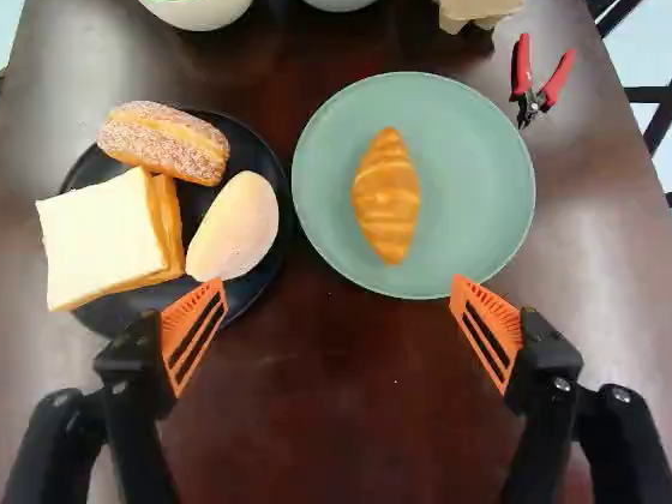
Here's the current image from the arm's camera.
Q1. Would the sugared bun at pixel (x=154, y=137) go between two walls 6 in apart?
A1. yes

